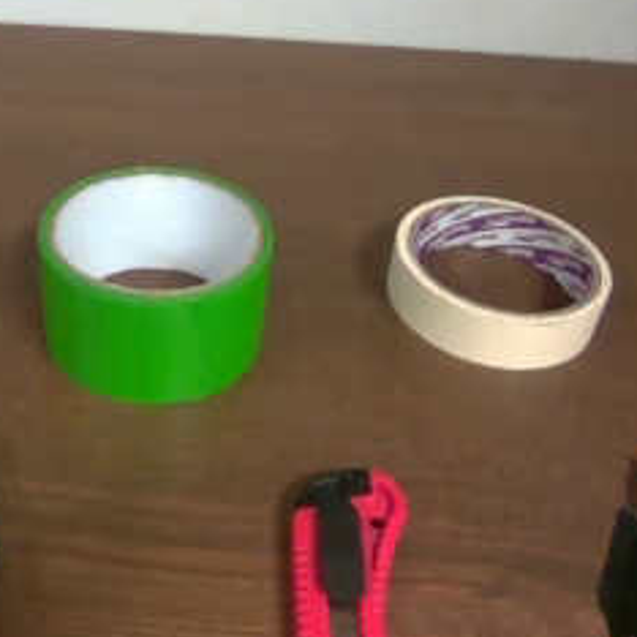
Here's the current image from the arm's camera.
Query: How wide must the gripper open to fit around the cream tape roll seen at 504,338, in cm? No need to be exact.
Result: 8 centimeters.
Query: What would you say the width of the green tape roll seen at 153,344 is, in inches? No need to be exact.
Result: 3 inches.
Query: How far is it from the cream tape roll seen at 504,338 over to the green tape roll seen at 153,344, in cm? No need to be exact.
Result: 14 centimeters.
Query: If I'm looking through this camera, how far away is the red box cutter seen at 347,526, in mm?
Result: 278 millimeters.
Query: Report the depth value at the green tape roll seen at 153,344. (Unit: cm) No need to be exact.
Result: 31 centimeters.
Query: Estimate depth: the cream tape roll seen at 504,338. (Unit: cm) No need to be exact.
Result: 35 centimeters.
